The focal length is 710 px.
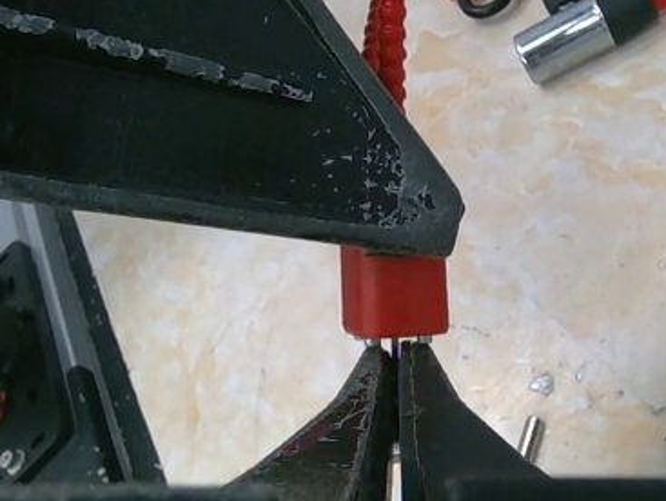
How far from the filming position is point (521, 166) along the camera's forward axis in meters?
0.308

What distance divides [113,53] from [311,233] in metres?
0.040

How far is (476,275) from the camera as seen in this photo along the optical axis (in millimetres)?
296

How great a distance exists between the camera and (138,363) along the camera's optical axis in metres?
0.407

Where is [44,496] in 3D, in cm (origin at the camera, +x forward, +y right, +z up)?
(3.6, -1.4, -1.2)

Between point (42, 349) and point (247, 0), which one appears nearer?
point (247, 0)

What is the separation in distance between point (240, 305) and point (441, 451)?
29.8 cm

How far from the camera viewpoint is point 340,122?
121 mm

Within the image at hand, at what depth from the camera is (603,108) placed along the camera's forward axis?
0.296 m

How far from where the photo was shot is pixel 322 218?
4.78 inches

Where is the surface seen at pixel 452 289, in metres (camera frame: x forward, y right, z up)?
(0.300, 0.051, -0.017)

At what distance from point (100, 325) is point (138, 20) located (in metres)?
0.368

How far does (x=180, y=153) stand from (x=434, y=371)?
55mm

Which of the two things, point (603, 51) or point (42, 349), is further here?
point (42, 349)

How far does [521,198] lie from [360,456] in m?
0.232

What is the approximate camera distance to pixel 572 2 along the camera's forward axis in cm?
31.3

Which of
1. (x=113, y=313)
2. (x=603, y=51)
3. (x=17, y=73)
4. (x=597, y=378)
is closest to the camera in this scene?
(x=17, y=73)

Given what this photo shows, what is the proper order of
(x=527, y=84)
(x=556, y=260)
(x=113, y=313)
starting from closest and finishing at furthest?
(x=556, y=260), (x=527, y=84), (x=113, y=313)

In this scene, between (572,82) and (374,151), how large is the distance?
223 mm

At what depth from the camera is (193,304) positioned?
0.403 metres

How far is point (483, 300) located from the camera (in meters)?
0.288

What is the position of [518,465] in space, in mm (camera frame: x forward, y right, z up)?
(81, 22, -25)

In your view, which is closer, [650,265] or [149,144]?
[149,144]
